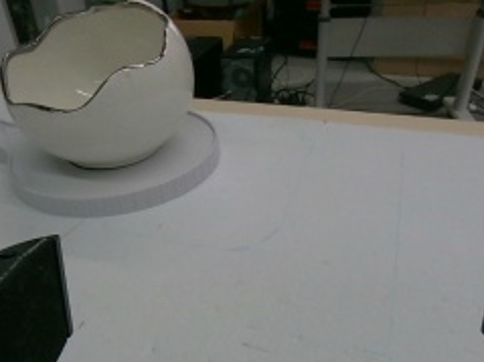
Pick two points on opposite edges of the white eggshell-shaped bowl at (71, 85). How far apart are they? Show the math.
Real size ≈ 12.5 cm
Edges: (11, 112), (191, 64)
Size in pixels = √((191 − 11)² + (112 − 64)²) = 186 px
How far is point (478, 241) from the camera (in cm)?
25.8
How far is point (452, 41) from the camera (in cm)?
188.2
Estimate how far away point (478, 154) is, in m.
0.340
